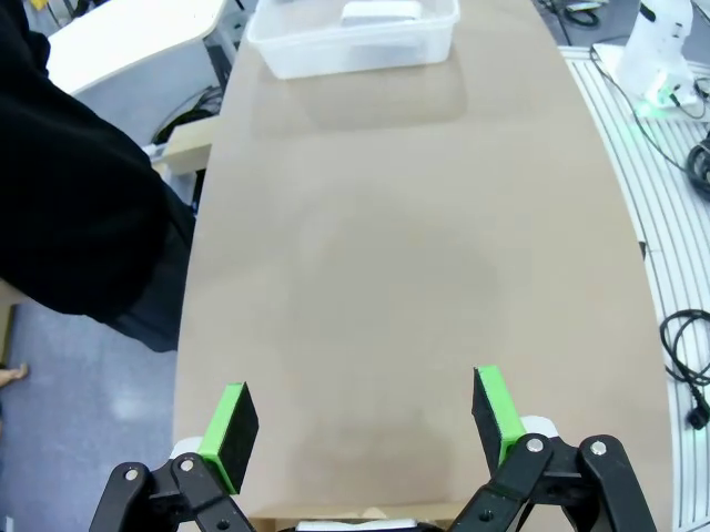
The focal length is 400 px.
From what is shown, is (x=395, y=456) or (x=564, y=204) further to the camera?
(x=564, y=204)

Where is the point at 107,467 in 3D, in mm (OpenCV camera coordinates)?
(-1072, 831, 1340)

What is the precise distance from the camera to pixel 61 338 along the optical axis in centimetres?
159.0

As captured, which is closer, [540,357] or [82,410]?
[540,357]

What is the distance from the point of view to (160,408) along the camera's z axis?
55.40 inches

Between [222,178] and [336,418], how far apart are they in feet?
1.232

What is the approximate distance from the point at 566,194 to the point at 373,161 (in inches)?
10.33

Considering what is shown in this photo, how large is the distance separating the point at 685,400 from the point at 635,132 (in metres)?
0.520

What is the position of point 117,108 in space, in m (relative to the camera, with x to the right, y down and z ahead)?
(-1.575, -1.072, 2.149)

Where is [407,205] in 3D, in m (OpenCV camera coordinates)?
(0.062, -0.084, 0.499)

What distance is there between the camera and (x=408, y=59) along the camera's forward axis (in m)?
0.577

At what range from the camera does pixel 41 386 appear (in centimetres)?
151.5

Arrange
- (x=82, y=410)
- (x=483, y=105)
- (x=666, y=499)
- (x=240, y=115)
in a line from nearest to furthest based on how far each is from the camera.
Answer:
1. (x=666, y=499)
2. (x=483, y=105)
3. (x=240, y=115)
4. (x=82, y=410)

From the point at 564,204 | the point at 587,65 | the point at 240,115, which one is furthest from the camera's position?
the point at 587,65

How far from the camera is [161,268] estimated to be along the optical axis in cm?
66.1

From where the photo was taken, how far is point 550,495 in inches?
3.84

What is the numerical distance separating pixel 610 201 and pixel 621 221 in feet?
0.103

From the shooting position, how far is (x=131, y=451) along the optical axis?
4.445 ft

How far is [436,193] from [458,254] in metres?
0.089

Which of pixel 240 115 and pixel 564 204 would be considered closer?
pixel 564 204

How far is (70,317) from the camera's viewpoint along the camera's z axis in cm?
162.6

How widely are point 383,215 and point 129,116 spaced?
2.317 metres

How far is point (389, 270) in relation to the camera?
0.470 metres
